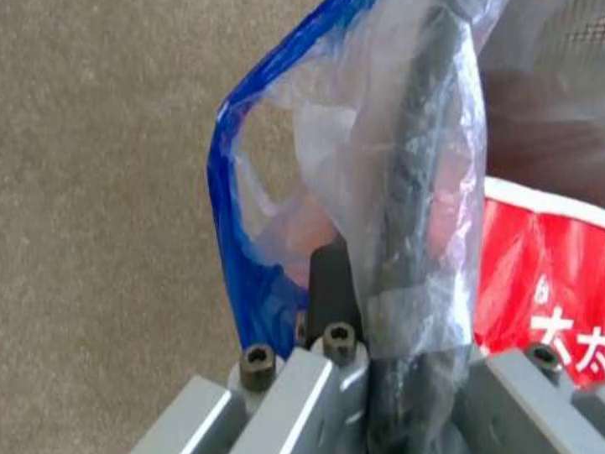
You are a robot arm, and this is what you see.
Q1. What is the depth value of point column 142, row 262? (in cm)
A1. 43.3 cm.

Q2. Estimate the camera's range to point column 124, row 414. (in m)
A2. 0.407 m.

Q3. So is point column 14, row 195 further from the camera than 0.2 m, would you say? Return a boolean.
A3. True

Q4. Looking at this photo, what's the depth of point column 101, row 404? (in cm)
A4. 40.4 cm.

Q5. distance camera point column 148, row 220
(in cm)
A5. 44.1 cm.

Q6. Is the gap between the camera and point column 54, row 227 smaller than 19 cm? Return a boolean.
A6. False

